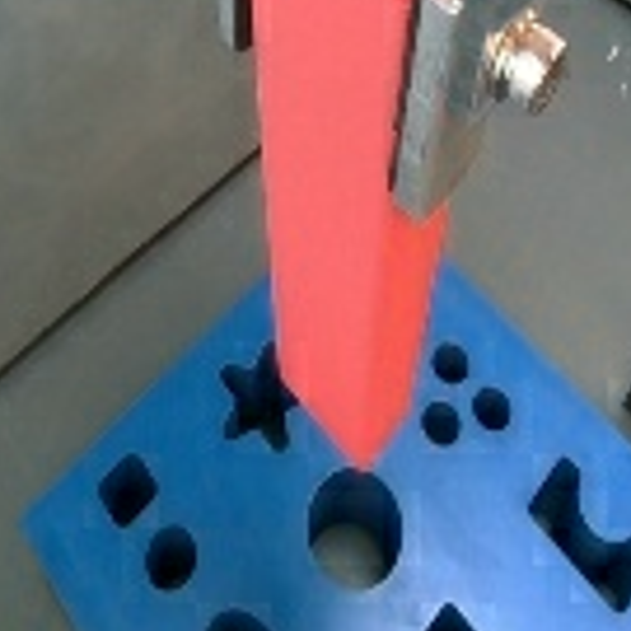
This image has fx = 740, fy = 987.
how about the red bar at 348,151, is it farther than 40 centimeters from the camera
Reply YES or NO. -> NO
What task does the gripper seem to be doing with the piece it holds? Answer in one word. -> Insertion
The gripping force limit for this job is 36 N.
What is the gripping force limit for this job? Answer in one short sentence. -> The gripping force limit is 36 N.
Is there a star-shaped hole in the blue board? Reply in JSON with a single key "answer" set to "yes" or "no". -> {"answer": "yes"}
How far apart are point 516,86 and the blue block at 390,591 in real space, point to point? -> Approximately 23.9 centimeters
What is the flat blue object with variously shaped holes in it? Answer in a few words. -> A shape-sorting board
